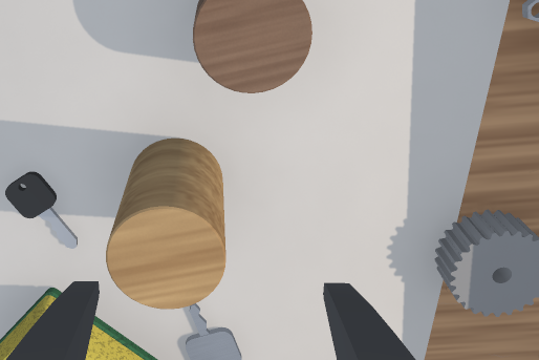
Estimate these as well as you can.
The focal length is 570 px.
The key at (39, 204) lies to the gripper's left.
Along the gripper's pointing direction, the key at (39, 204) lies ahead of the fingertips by 0.12 m.
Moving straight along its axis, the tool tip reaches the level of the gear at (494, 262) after 0.10 m.
